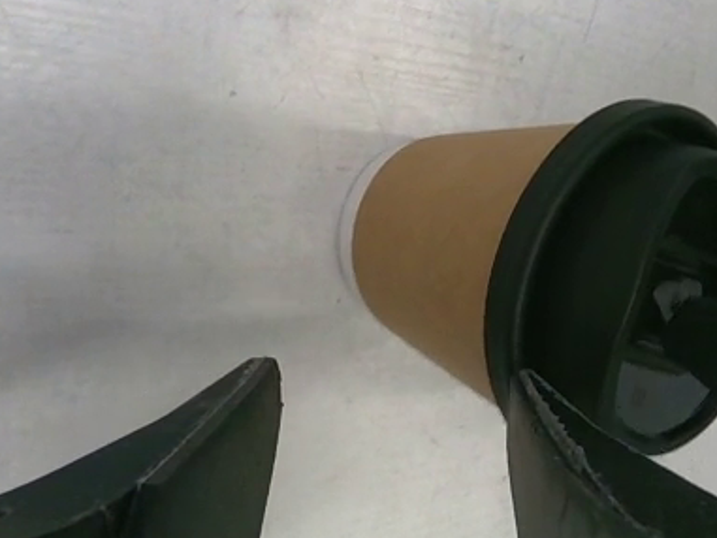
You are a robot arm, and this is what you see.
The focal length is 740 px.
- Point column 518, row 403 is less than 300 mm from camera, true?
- Yes.
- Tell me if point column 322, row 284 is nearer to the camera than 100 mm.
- No.
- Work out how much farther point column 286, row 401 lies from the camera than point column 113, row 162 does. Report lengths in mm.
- 41 mm.
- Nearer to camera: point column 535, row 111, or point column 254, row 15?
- Point column 254, row 15.
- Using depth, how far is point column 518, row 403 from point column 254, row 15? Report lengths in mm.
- 131 mm.
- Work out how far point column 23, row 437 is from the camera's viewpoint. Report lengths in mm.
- 196 mm.
